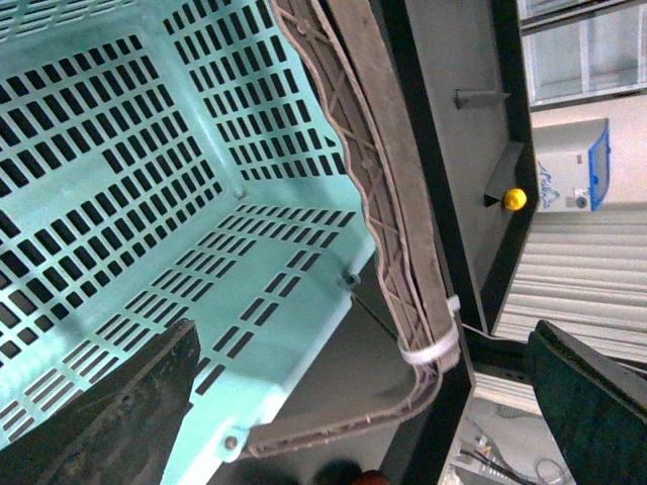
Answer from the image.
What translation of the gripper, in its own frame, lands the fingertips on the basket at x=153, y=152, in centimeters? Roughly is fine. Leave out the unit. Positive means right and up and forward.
(-17, -4, 29)

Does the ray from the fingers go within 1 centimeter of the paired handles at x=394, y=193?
Nope.

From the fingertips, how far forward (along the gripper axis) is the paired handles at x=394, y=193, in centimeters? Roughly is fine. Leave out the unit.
5

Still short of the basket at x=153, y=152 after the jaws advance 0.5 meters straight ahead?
Nope.

